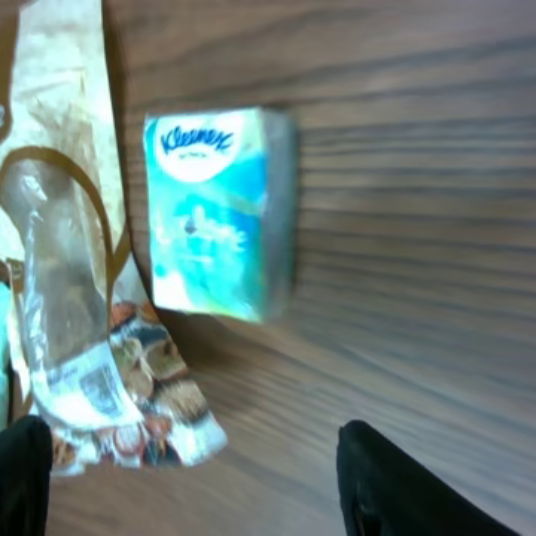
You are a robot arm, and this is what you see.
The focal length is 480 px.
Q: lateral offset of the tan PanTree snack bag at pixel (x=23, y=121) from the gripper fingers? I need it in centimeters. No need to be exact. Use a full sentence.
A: Centering the tool tip on the tan PanTree snack bag at pixel (x=23, y=121) calls for a sideways translation of 8 centimeters left.
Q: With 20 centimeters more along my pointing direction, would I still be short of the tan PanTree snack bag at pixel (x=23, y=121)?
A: no
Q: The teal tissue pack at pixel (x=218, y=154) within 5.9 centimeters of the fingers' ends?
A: no
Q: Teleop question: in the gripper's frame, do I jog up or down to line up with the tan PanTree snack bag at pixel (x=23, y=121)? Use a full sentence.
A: To aim directly at the tan PanTree snack bag at pixel (x=23, y=121), the end effector must shift, in its own frame, up.
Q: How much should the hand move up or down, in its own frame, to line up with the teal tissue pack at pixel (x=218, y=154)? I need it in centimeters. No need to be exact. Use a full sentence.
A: For the arm to point straight at the teal tissue pack at pixel (x=218, y=154), its up/down shift in the gripper's own frame is 4 centimeters up.
